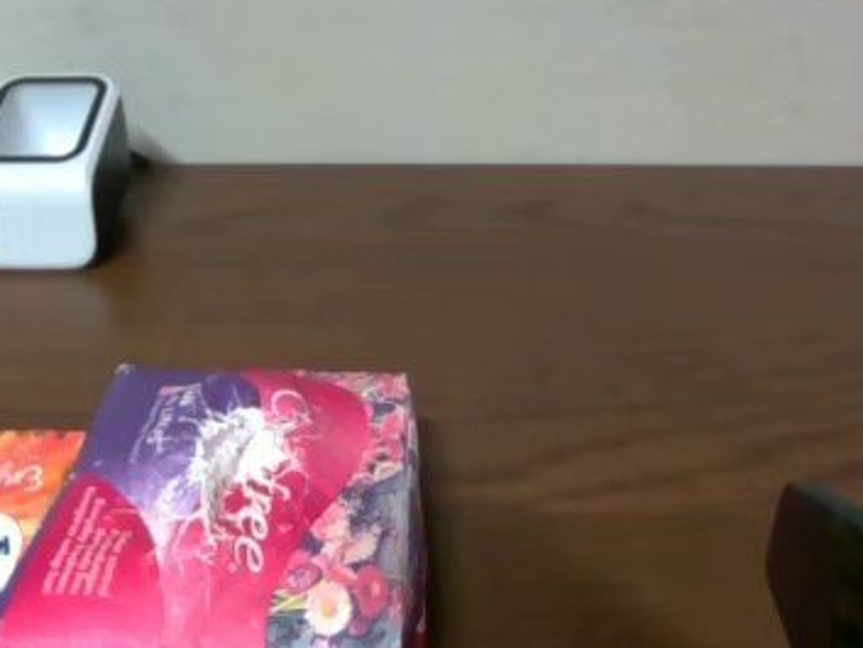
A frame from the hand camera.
1. how far left-right is the red-and-purple snack packet relative to the hand
Answer in a sentence.
The left-right offset of the red-and-purple snack packet with respect to the end effector is 3.8 centimetres to the left.
2. tell me up or down in the wrist image to point at the red-and-purple snack packet
Answer in a sentence.
To be aimed dead at the red-and-purple snack packet, I should move in my camera view down.
3. Tell me how far into the scene the red-and-purple snack packet sits, measured from the camera. Answer in a sentence.
Along the camera's viewing axis, the red-and-purple snack packet is 21.8 centimetres out.
